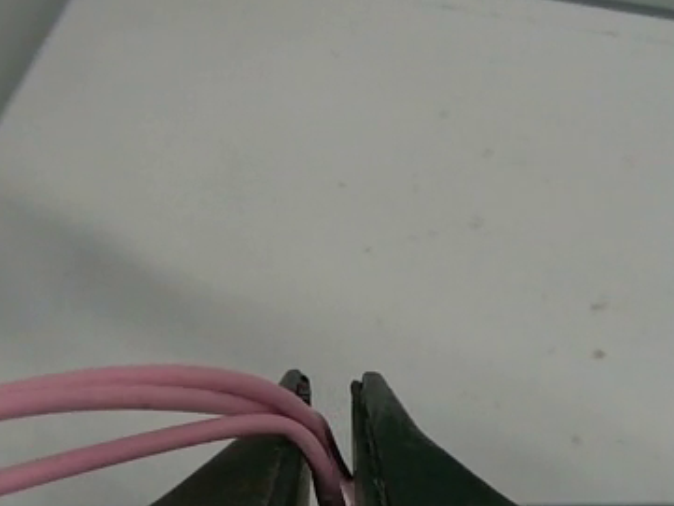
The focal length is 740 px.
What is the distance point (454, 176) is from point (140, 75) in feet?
0.983

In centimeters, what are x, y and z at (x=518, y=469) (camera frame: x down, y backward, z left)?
(11.4, -38.2, -9.5)

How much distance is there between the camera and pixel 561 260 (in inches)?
16.25

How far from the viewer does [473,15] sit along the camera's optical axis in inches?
19.63

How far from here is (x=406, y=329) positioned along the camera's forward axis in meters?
0.436

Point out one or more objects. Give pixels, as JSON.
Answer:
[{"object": "pink cord", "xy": [73, 406]}]

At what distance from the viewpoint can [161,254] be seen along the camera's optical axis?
0.537m

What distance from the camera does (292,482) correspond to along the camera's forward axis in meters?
0.097

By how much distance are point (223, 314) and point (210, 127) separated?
15.3 cm

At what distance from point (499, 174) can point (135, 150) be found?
0.296 meters

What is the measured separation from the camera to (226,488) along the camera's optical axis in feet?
0.282

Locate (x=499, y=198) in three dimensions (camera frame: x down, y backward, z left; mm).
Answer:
(-32, -442, -98)

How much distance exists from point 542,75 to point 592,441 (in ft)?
0.739

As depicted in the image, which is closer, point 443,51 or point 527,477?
point 527,477

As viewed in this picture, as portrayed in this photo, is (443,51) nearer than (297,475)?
No

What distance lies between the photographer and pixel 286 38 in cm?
56.2

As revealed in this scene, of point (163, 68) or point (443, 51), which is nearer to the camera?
point (443, 51)

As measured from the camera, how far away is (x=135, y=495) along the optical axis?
18.60 inches
